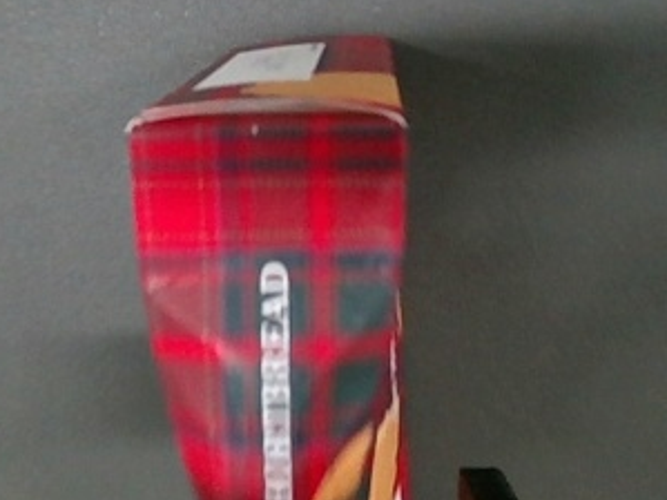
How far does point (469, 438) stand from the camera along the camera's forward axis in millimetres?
256

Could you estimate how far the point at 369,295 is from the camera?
126 mm

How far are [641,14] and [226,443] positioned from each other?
0.516 ft

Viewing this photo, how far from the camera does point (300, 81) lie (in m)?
0.15

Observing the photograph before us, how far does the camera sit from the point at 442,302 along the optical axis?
0.24 meters

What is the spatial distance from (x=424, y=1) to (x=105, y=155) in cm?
9.4

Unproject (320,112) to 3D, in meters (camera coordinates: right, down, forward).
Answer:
(-0.002, -0.019, 0.120)

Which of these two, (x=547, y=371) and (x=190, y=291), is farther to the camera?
(x=547, y=371)

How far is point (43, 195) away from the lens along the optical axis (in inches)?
9.19

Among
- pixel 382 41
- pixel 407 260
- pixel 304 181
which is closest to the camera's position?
pixel 304 181

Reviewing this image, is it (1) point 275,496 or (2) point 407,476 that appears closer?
(1) point 275,496

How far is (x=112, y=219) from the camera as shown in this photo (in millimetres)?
236

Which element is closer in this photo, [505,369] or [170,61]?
[170,61]

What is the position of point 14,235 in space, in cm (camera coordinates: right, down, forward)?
(-9.0, -0.4, 23.7)

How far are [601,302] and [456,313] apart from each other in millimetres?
39

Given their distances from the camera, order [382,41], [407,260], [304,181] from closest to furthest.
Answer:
[304,181], [382,41], [407,260]

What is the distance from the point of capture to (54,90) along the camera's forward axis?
22.5cm

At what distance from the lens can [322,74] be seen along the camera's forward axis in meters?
0.16

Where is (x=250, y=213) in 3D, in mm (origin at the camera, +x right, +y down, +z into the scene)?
(-12, -5, 120)

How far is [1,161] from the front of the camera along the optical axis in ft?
0.76

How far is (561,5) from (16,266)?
0.533ft

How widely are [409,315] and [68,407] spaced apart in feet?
0.34

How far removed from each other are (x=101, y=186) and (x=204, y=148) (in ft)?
0.41
